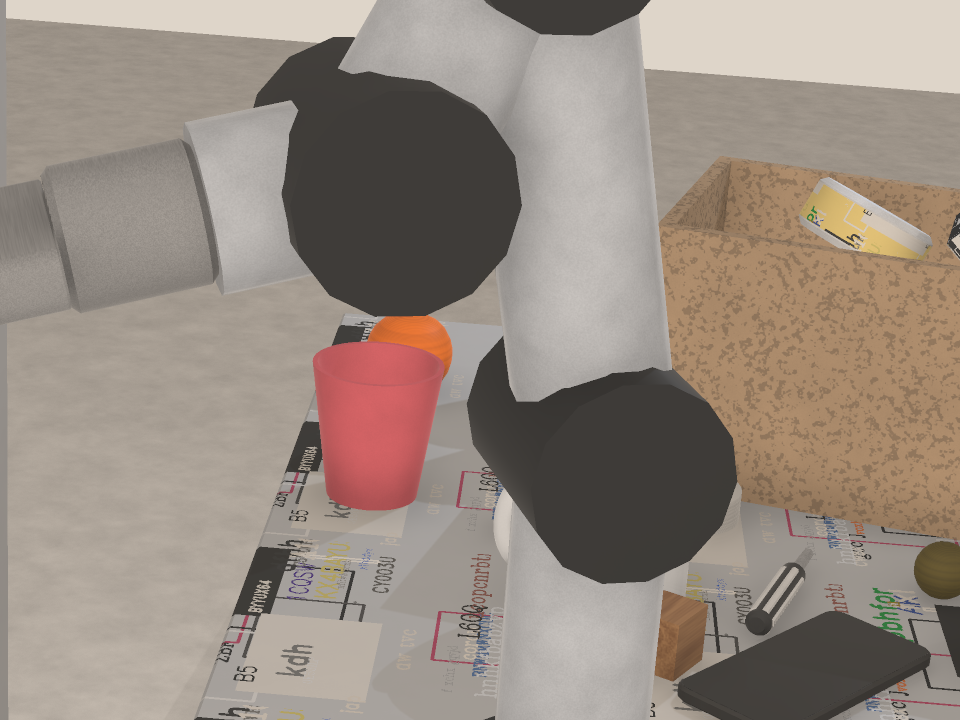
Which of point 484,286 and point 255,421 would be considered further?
point 484,286

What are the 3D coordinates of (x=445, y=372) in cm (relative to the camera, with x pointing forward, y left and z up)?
(151.5, 2.4, -0.9)

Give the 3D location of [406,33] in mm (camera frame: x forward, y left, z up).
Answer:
(825, 28, 123)

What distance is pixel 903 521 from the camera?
1356 mm

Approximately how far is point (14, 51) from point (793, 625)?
4.688 metres

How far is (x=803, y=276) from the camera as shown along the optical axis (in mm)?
1328

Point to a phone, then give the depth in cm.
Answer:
(805, 672), 114.9 cm

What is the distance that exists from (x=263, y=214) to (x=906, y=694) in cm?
50.5

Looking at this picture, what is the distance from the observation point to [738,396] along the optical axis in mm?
1364

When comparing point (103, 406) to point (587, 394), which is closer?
point (587, 394)

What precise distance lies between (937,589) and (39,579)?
1.693 meters

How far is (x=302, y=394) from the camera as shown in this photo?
11.189 ft

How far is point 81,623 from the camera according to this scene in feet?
8.619

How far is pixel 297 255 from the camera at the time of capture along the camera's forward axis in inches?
32.81

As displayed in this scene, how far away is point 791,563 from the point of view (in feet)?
4.139

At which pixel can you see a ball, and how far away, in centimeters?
[939,570], 124.8 centimeters

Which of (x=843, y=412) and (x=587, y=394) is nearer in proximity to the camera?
(x=587, y=394)

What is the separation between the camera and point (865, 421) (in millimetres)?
1344

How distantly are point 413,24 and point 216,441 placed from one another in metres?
2.418
